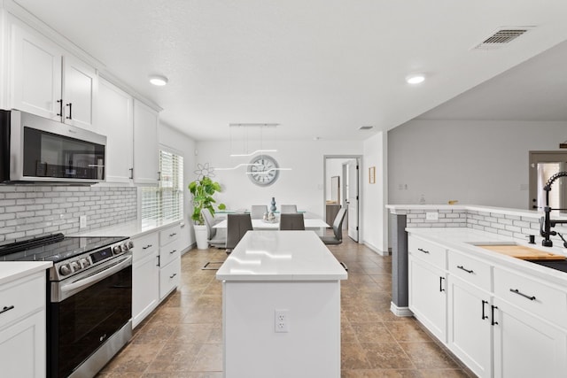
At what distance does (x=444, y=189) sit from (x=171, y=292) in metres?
5.09

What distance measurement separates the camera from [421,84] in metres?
3.03

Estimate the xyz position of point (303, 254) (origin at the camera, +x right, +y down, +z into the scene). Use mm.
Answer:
(124, 408, 1844)

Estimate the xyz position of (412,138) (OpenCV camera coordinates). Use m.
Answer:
(2.49, -0.97, 5.71)

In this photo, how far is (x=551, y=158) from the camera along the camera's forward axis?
5.74 m

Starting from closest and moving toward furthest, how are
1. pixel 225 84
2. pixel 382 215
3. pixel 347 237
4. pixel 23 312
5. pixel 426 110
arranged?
pixel 23 312, pixel 225 84, pixel 426 110, pixel 382 215, pixel 347 237

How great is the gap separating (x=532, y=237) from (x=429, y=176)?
3.88 metres

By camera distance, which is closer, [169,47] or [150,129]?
[169,47]

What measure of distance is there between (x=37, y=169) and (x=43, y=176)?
6 cm

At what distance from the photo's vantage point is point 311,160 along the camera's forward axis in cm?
664

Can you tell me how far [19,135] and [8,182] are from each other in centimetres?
30

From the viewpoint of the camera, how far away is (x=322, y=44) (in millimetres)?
2182

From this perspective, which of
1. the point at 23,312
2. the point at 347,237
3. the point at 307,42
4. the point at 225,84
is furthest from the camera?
the point at 347,237

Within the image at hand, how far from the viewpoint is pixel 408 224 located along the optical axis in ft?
9.39

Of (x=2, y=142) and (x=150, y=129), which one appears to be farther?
(x=150, y=129)

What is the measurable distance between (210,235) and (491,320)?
12.1 feet

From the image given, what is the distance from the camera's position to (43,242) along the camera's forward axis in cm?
217

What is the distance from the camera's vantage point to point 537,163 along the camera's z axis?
5746 millimetres

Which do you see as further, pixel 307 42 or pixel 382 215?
pixel 382 215

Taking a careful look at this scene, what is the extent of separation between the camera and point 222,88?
3168 mm

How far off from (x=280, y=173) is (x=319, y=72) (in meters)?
3.97

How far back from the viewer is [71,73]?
2.16 meters

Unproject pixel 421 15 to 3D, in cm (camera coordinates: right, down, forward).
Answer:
(84, -106, 181)
